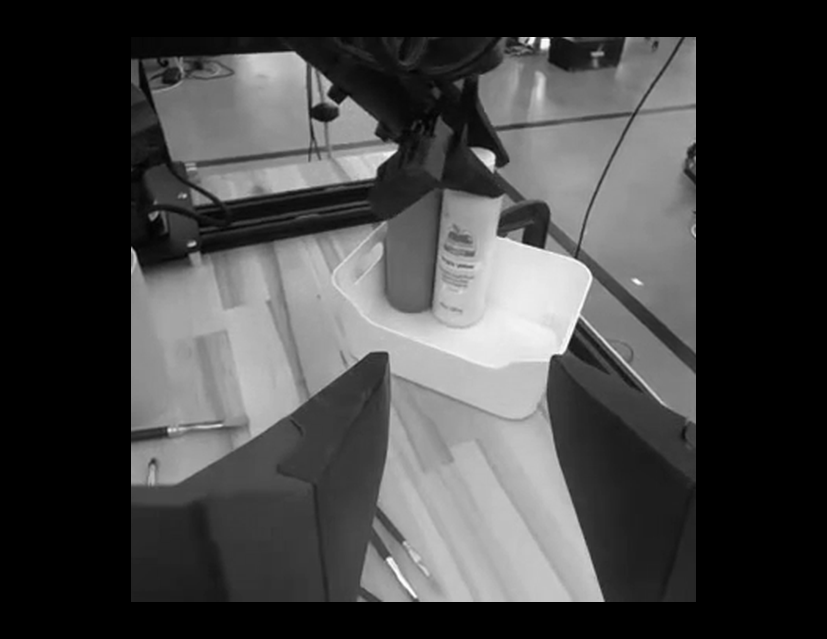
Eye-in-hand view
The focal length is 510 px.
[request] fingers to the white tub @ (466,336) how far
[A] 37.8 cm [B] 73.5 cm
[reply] [A]
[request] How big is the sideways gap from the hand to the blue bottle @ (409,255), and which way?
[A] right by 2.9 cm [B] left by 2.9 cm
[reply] [B]
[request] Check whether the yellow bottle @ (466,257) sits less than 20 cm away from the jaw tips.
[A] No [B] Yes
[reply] [A]
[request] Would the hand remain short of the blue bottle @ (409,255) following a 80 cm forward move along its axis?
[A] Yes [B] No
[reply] [B]
